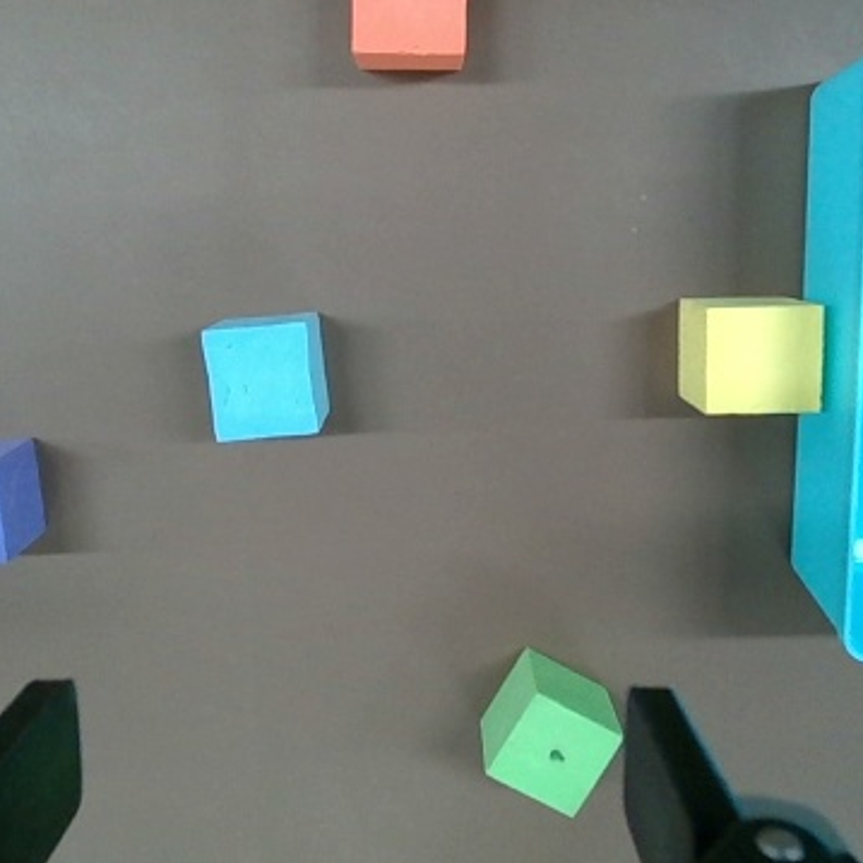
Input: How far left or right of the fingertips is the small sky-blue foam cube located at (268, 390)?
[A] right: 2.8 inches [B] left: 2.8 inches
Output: B
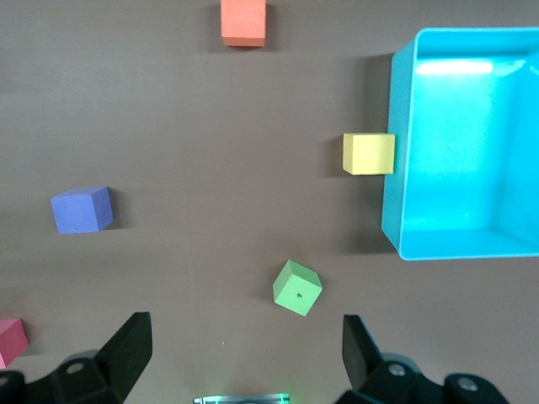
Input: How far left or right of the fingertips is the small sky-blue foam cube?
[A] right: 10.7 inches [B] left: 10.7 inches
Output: B
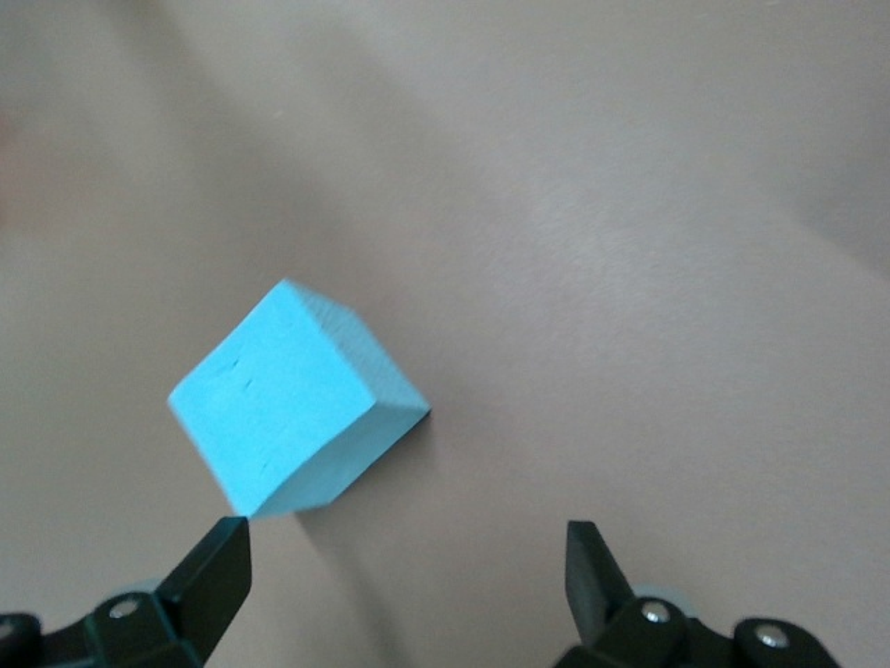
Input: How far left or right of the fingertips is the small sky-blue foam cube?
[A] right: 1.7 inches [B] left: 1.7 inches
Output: B
